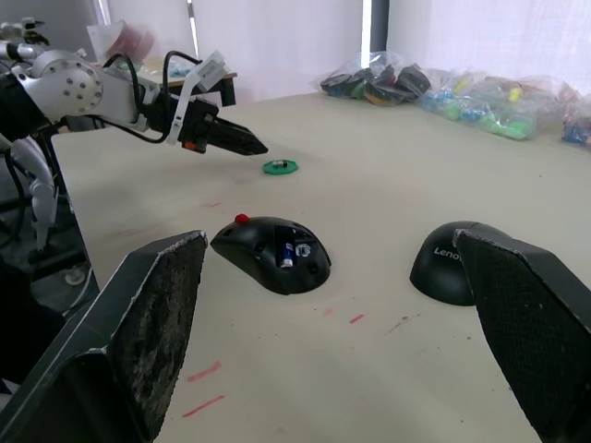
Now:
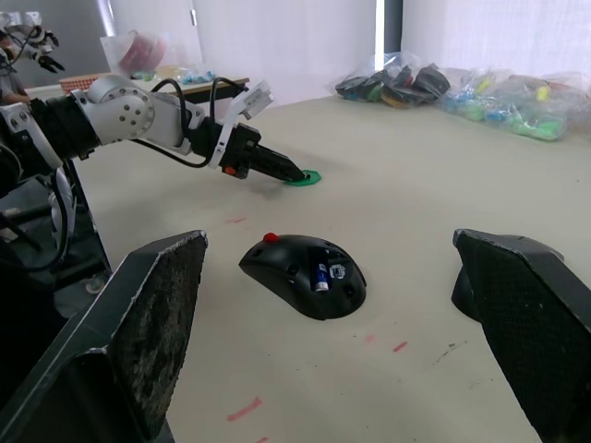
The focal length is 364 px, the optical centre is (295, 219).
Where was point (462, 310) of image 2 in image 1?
[419, 288]
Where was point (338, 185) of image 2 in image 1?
[314, 175]
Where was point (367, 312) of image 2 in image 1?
[329, 288]
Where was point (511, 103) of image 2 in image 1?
[485, 103]
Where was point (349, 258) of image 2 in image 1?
[315, 239]
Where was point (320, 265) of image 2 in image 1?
[287, 244]
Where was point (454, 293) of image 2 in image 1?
[412, 273]
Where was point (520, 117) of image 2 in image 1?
[493, 117]
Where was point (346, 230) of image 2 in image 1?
[317, 215]
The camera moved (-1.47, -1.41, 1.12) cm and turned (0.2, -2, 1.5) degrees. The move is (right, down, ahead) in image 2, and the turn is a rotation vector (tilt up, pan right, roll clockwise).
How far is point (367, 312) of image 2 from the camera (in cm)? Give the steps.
In image 1: (329, 288)
Lens distortion: small
With the camera's turn undone = (329, 288) rotated by (-0.2, 2, -1.5) degrees = (344, 289)
Disparity in x = 344 − 367 = -23 px
Pixels from centre = 344 − 295 = 49 px
Depth = (focal length × move right − pixels from centre × move ahead) / disparity = (364 × (-1.47) − 49 × 1.12) / (-23) = (-535.08 − 54.88) / (-23) = -589.96 / (-23) = 25.7 cm
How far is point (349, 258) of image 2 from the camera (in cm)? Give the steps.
In image 1: (315, 239)
Lens distortion: small
With the camera's turn undone = (315, 239) rotated by (-0.2, 2, -1.5) degrees = (328, 240)
Disparity in x = 328 − 349 = -21 px
Pixels from centre = 328 − 295 = 33 px
Depth = (focal length × move right − pixels from centre × move ahead) / disparity = (364 × (-1.47) − 33 × 1.12) / (-21) = (-535.08 − 36.96) / (-21) = -572.04 / (-21) = 27.2 cm
